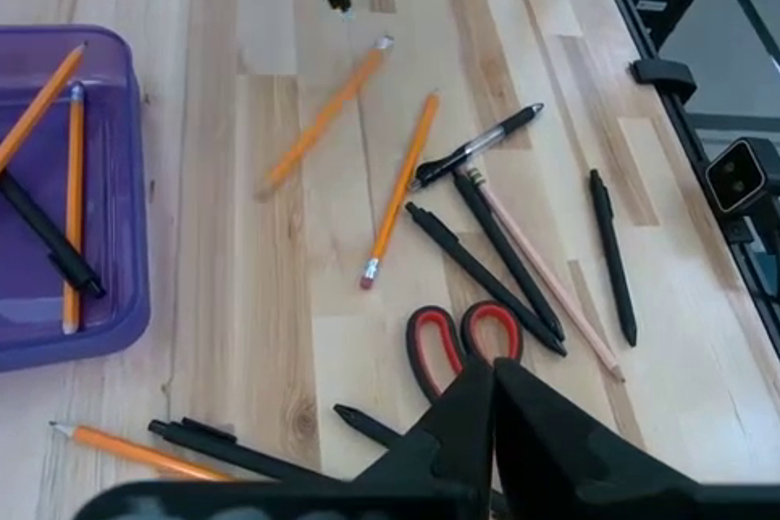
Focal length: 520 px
I need to line up with the scissors near <462, 339>. How far sideways?
0.3 cm left

State the lateral offset of the black pen near <29, 215> with respect to the gripper tips.
24.9 cm left

How far ahead along the tool axis is the scissors near <462, 339> from the TCP?
19.6 cm

What is the remaining forward travel for the fingers to reach the black pen near <29, 215>?
19.3 cm

